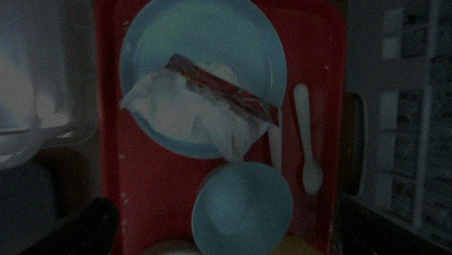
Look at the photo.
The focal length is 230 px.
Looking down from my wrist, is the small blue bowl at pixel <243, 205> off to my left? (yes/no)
No.
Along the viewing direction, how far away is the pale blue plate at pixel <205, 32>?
I'd say 261 mm.
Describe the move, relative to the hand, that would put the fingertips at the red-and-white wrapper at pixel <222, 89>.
Shift 3 mm left, 5 mm up and 155 mm forward.
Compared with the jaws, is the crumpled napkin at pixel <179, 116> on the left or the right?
Easy: left.
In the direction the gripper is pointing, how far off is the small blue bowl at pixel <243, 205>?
152 mm forward.
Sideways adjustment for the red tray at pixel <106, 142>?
It's 124 mm left.
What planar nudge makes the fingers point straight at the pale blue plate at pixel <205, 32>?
It needs 24 mm left and 55 mm up.
